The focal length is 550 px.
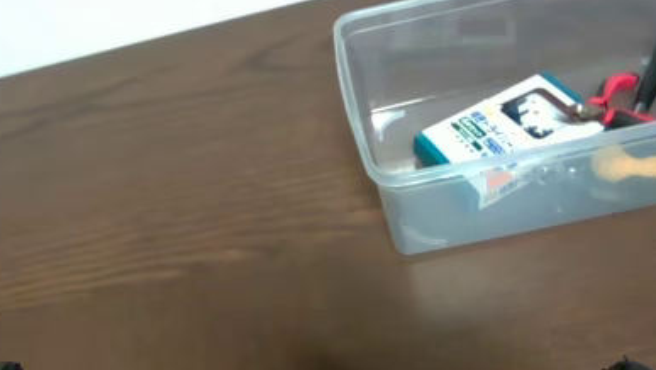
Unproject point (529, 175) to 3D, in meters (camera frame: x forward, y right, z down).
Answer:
(0.338, 0.124, -0.006)

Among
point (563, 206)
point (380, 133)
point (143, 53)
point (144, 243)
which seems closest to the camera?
point (563, 206)

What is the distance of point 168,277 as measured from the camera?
1.396 ft

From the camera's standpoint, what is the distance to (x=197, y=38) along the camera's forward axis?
65.1 centimetres

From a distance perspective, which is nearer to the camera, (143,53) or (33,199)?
(33,199)

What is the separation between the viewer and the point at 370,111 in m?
0.49

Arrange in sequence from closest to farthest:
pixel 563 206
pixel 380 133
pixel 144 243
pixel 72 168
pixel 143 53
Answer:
pixel 563 206
pixel 144 243
pixel 380 133
pixel 72 168
pixel 143 53

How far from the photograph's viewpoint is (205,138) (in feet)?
1.73

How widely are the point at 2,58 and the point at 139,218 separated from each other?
343 mm

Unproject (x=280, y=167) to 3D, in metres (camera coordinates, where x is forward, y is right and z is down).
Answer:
(0.486, -0.042, -0.016)

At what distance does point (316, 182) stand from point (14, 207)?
288mm

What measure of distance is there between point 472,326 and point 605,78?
24.7cm

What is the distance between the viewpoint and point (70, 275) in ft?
1.46

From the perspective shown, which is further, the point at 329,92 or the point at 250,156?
the point at 329,92

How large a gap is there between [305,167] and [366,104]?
0.08 metres

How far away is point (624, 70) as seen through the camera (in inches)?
18.98

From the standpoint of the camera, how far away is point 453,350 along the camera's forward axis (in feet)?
1.14

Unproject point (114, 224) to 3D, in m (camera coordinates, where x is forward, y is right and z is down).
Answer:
(0.474, -0.184, 0.034)

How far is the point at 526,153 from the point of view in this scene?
32.6cm

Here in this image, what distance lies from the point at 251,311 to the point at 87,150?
0.27 m

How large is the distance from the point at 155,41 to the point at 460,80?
0.38 metres

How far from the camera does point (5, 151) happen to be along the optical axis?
0.57 m

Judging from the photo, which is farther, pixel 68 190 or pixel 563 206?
pixel 68 190
